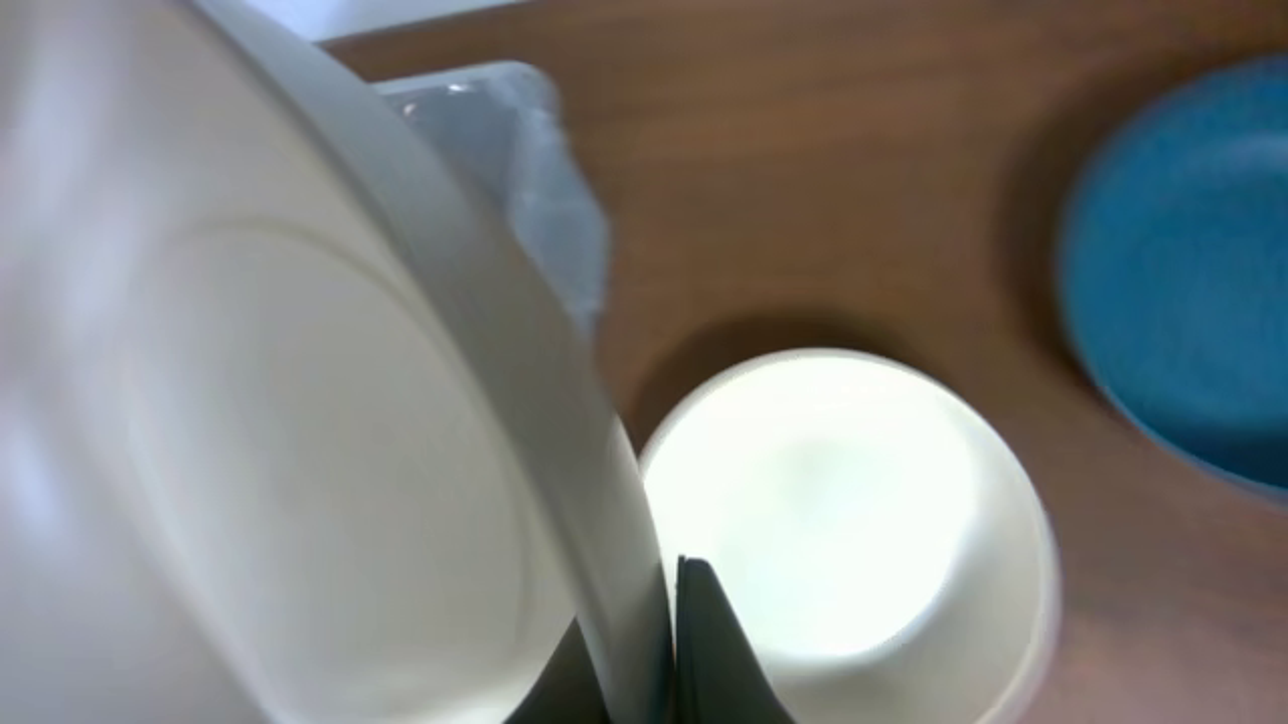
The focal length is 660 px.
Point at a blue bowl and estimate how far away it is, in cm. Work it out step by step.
Location: (1174, 250)
Opposite edges: (1173, 95), (1173, 447)
Size in the image = 447 - 95 = 352 px
Actual size: about 17.7 cm
Distance from the camera = focal length * actual size / size in the image = 660 * 17.7 / 352 = 33.2 cm
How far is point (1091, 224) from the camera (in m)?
0.327
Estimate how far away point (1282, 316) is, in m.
0.318
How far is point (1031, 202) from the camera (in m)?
0.364
